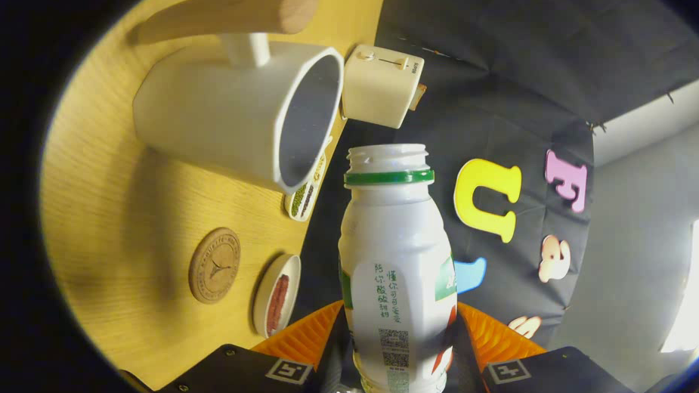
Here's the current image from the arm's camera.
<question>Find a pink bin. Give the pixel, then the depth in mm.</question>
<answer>no pink bin in view</answer>
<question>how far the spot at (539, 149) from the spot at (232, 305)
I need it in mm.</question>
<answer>1202 mm</answer>
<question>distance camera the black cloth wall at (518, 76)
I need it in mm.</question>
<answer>749 mm</answer>
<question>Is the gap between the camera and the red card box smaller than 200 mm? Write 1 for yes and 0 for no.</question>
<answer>not in view</answer>
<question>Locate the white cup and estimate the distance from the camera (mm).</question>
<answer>(239, 114), 89 mm</answer>
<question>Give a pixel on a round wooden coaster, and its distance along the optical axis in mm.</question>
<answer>(214, 265), 229 mm</answer>
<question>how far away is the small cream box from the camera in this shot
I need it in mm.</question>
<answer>494 mm</answer>
